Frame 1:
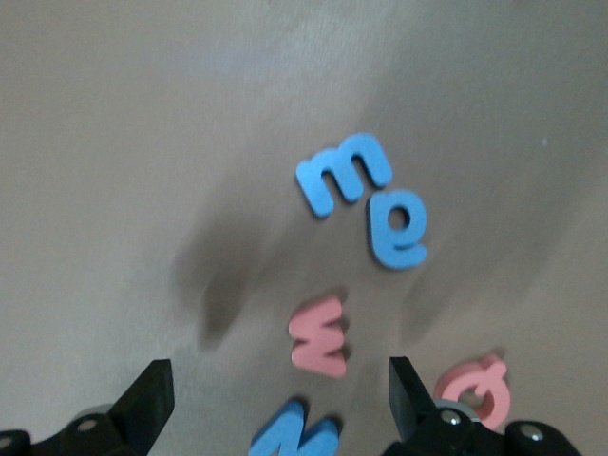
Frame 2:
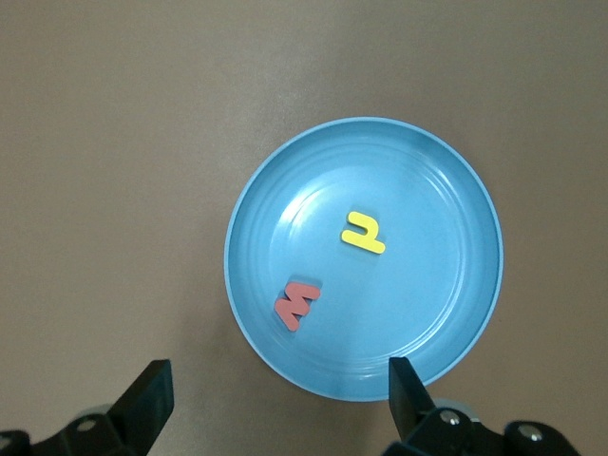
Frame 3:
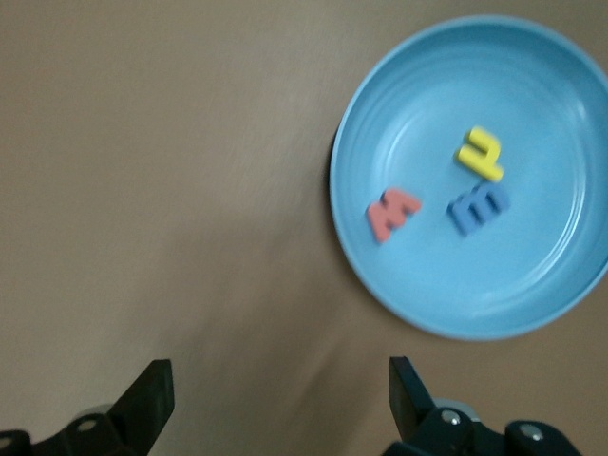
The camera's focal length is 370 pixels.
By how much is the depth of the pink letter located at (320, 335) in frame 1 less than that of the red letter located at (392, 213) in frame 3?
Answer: 2.8 in
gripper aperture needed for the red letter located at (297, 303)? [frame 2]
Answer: 0.9 in
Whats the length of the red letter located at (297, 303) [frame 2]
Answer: 1.2 in
